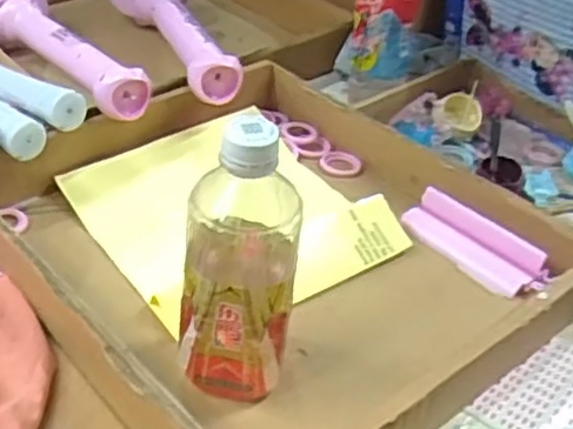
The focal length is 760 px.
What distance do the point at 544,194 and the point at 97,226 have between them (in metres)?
0.389

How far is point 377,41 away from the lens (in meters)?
0.747

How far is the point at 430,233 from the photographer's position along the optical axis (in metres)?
0.641

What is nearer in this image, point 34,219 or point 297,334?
point 297,334

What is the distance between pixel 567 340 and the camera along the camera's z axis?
57.1cm

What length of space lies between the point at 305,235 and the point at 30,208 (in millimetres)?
233

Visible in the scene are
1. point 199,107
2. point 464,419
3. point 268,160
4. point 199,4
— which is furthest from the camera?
point 199,4

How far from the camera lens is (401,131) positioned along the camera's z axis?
739mm

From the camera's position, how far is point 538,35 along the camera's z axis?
0.750 meters

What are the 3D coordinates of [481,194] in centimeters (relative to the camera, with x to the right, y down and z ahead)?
(15.6, -1.6, 63.2)

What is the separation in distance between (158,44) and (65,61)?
0.190m

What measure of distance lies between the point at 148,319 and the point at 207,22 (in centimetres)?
51.0

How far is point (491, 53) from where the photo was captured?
31.61 inches

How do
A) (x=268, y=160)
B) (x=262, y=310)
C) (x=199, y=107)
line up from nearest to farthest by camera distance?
(x=268, y=160), (x=262, y=310), (x=199, y=107)

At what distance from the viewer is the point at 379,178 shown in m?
0.707

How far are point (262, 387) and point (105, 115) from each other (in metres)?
0.288

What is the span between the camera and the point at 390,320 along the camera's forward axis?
1.858 feet

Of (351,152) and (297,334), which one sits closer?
(297,334)

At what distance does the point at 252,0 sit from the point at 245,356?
63.3 centimetres

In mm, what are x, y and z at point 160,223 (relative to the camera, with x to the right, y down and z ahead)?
(-106, 8, 636)

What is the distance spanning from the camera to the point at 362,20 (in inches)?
29.26

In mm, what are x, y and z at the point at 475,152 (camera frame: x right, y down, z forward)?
(181, -60, 753)

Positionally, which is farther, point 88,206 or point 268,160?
point 88,206
